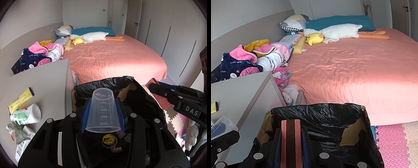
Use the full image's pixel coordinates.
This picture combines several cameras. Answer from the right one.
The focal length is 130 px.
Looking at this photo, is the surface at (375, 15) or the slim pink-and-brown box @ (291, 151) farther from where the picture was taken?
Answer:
The surface at (375, 15).
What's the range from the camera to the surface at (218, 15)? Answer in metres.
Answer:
0.631 metres.
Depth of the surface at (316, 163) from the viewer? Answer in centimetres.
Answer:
6.8 centimetres.
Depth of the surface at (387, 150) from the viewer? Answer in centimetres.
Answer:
76.3 centimetres.
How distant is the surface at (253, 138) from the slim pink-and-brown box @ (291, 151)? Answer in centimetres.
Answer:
28.2 centimetres.
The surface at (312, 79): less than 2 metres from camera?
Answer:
Yes.
